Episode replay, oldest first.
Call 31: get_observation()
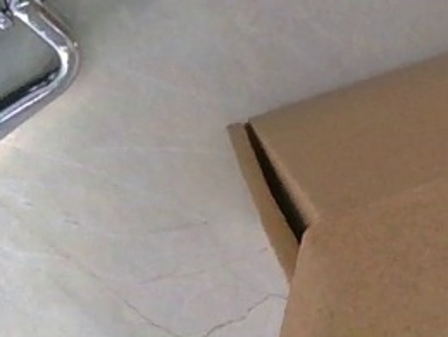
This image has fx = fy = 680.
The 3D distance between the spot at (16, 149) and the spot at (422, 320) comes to 197 mm.
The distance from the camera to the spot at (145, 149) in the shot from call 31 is 249 mm.
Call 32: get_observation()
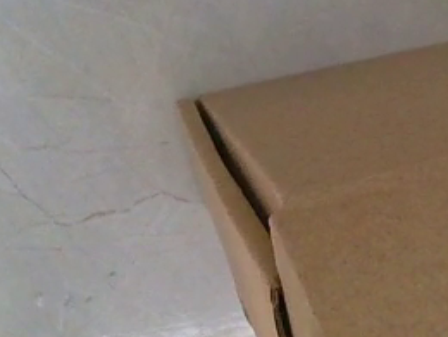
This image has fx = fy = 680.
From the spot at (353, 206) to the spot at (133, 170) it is 142 mm.
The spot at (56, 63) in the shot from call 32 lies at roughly 226 mm from the camera.
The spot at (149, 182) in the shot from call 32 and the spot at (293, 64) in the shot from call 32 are 65 mm apart.
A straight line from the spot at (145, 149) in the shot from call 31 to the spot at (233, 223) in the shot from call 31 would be 41 mm long.
